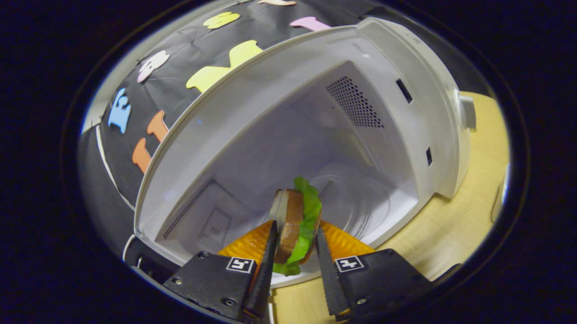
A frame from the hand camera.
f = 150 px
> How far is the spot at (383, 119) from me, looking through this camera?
10.4 centimeters
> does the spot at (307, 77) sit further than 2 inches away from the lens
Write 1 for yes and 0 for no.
1
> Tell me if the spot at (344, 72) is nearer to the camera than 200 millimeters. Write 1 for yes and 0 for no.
1
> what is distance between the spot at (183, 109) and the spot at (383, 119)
59.8 centimeters
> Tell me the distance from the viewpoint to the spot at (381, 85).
7.7 centimeters
